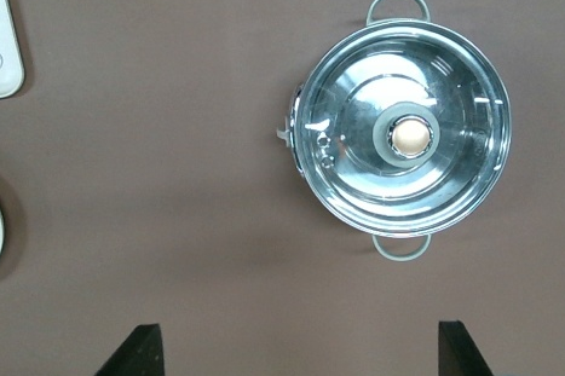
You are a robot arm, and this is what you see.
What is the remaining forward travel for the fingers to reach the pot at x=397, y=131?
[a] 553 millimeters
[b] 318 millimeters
[b] 318 millimeters
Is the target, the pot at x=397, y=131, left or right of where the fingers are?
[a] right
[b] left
[a] right
